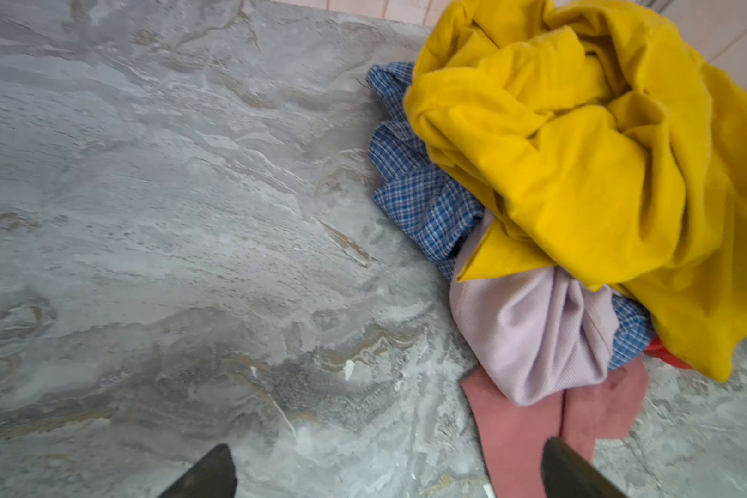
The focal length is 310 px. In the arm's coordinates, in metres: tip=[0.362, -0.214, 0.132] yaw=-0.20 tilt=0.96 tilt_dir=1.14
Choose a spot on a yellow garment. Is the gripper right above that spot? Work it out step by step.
Yellow garment: at (631, 171)
Going straight down, the gripper lands at: (324, 453)
Error right in the image ≈ 0.141 m
Error up in the image ≈ 0.133 m
Image right, in the arm's axes = (cos(yaw), sin(yaw)) = (cos(-0.20), sin(-0.20)) = (0.980, -0.199)
Image up, in the arm's axes = (-sin(yaw), cos(yaw)) = (0.199, 0.980)
Move = error right × image right + error up × image up = 0.141 × (0.980, -0.199) + 0.133 × (0.199, 0.980) = (0.165, 0.102) m
New position = tip + move = (0.362, -0.214) + (0.165, 0.102) = (0.527, -0.112) m
Distance to move = √(0.165² + 0.102²) = 0.194 m
Lined up (within 0.02 m)? 0.194 ≥ 0.02, so no
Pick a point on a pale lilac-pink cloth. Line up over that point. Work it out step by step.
Pale lilac-pink cloth: at (539, 326)
Going straight down, the gripper lands at: (324, 453)
Error right in the image ≈ 0.128 m
Error up in the image ≈ 0.070 m
Image right, in the arm's axes = (cos(yaw), sin(yaw)) = (cos(-0.20), sin(-0.20)) = (0.980, -0.199)
Image up, in the arm's axes = (-sin(yaw), cos(yaw)) = (0.199, 0.980)
Move = error right × image right + error up × image up = 0.128 × (0.980, -0.199) + 0.070 × (0.199, 0.980) = (0.139, 0.043) m
New position = tip + move = (0.362, -0.214) + (0.139, 0.043) = (0.501, -0.171) m
Distance to move = √(0.139² + 0.043²) = 0.145 m
Lined up before the move (within 0.02 m)? 0.145 ≥ 0.02, so no
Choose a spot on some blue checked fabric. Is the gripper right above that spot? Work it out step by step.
Blue checked fabric: at (428, 203)
Going straight down, the gripper lands at: (324, 453)
Error right in the image ≈ 0.056 m
Error up in the image ≈ 0.155 m
Image right, in the arm's axes = (cos(yaw), sin(yaw)) = (cos(-0.20), sin(-0.20)) = (0.980, -0.199)
Image up, in the arm's axes = (-sin(yaw), cos(yaw)) = (0.199, 0.980)
Move = error right × image right + error up × image up = 0.056 × (0.980, -0.199) + 0.155 × (0.199, 0.980) = (0.086, 0.141) m
New position = tip + move = (0.362, -0.214) + (0.086, 0.141) = (0.448, -0.073) m
Distance to move = √(0.086² + 0.141²) = 0.165 m
Lined up (within 0.02 m)? 0.165 ≥ 0.02, so no
